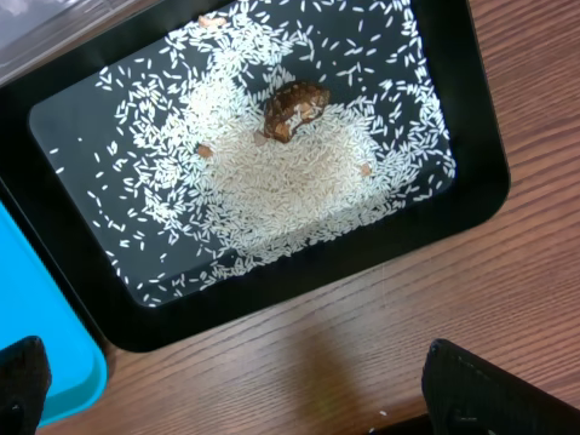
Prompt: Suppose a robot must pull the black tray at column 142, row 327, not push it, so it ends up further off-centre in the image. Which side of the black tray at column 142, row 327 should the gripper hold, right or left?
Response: Left

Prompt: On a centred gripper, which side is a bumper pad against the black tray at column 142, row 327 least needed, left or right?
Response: Right

